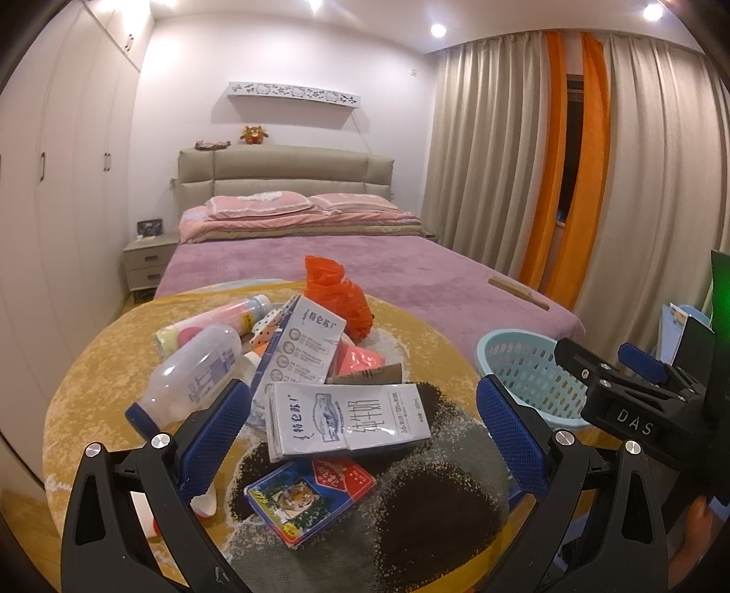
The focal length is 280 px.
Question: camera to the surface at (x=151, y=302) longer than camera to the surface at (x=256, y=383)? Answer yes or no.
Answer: Yes.

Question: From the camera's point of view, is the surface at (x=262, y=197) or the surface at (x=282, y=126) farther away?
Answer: The surface at (x=282, y=126).

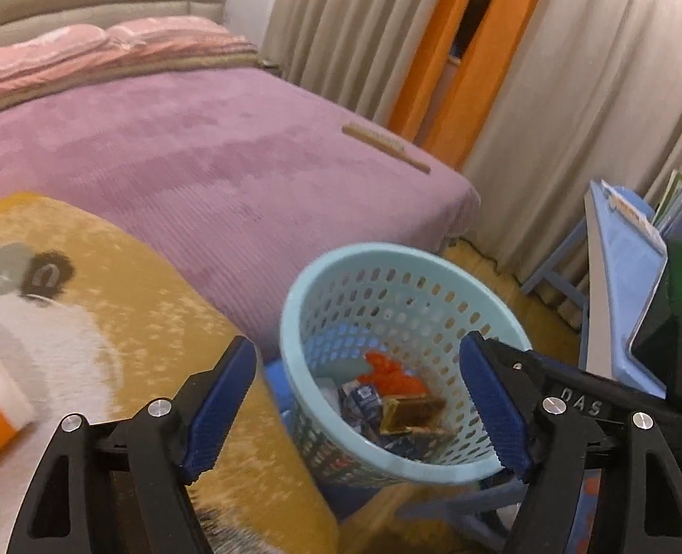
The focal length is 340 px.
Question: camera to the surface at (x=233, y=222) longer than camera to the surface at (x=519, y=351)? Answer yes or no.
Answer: Yes.

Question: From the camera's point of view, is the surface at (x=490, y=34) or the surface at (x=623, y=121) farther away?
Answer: The surface at (x=490, y=34).

